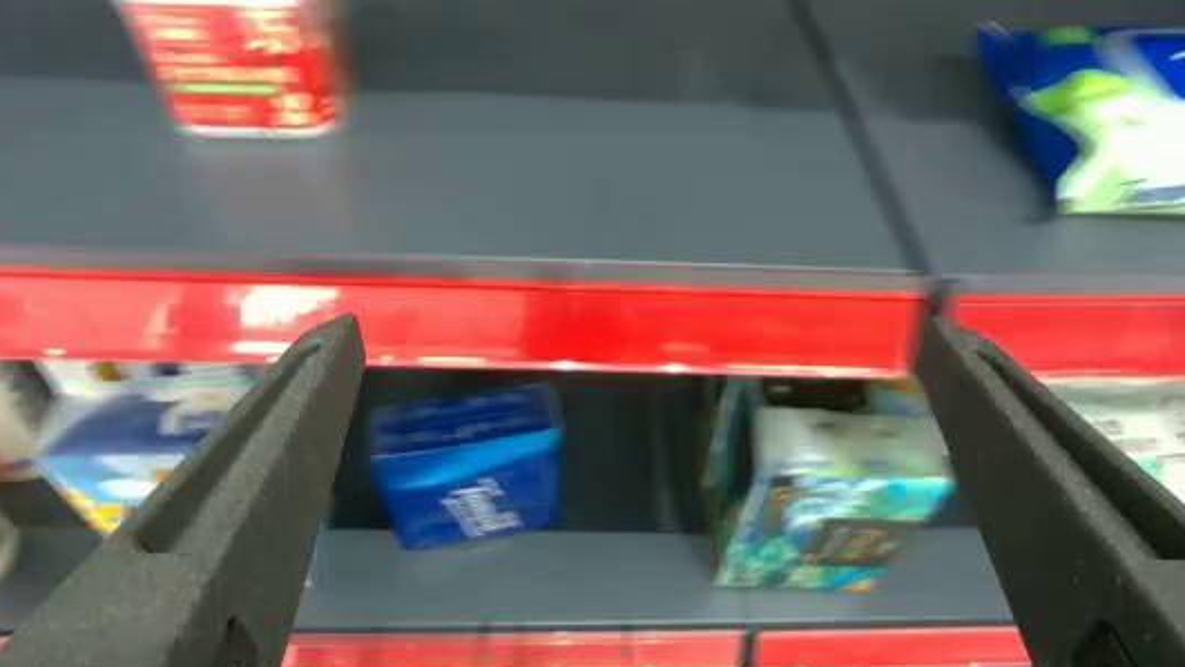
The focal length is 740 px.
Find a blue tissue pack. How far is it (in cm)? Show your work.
Location: (463, 451)
Endpoints: (377, 482), (558, 454)
Size in the image = sqrt((558 - 377)^2 + (482 - 454)^2) = 183 px
Actual size: about 14.2 cm
Depth = focal length * actual size / size in the image = 740 * 14.2 / 183 = 57.4 cm
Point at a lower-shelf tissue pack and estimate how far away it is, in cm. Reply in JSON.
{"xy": [1157, 108], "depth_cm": 33.2}
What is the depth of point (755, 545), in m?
0.587
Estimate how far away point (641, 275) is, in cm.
31.3
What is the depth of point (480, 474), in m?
0.583
